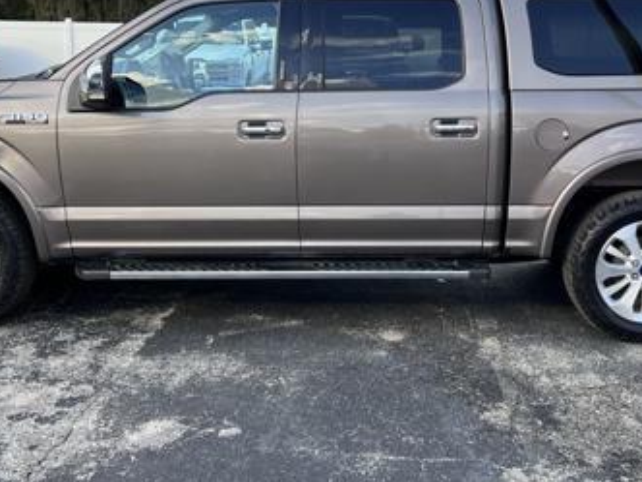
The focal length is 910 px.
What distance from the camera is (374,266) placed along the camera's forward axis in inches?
196

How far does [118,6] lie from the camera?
2863cm

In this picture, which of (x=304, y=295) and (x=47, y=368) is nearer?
(x=47, y=368)

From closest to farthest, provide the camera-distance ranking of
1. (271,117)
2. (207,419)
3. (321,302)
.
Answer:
(207,419) < (271,117) < (321,302)

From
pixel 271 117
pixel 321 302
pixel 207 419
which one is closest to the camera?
pixel 207 419

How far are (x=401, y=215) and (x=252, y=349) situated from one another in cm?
107

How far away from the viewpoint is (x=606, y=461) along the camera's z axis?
363cm

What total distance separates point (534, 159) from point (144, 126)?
6.87 feet

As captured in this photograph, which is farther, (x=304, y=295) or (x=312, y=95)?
(x=304, y=295)

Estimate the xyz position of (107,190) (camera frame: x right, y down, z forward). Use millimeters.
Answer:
(-1155, -276, 4970)

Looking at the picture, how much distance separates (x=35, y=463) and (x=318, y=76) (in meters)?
2.39

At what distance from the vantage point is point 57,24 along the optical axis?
25.0 meters

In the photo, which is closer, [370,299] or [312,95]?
[312,95]

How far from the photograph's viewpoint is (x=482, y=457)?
3652mm

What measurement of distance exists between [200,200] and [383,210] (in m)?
0.99

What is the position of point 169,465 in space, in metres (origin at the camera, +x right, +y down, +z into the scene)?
(-0.59, 0.87, 3.63)

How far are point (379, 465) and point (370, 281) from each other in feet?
8.69

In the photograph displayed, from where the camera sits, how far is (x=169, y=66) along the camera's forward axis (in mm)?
4969

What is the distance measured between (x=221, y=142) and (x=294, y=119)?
0.41 metres

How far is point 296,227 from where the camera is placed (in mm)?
4957

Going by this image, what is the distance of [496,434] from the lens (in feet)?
12.7

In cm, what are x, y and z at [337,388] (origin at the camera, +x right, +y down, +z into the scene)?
(8, 69, 436)

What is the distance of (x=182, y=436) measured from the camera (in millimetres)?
3877
